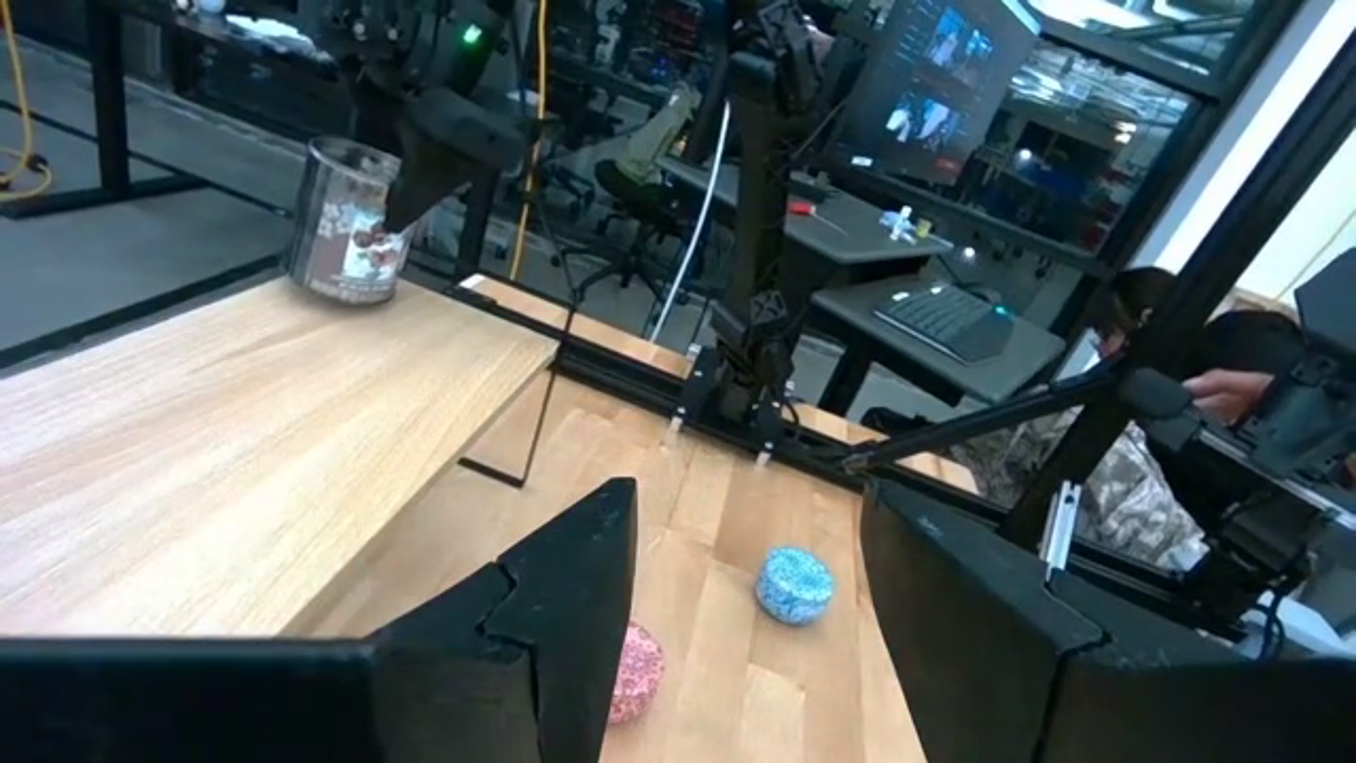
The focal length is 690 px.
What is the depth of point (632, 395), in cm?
80.3
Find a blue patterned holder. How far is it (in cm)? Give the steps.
Pixel: (793, 590)
Edges: (763, 570), (829, 604)
Size in the image = √((829 − 763)² + (604 − 570)²) = 74 px
True size ≈ 6.0 cm
Depth = focal length × true size / size in the image = 690 × 6.0 / 74 = 55.9 cm
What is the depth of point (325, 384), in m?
0.405
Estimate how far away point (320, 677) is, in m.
0.035
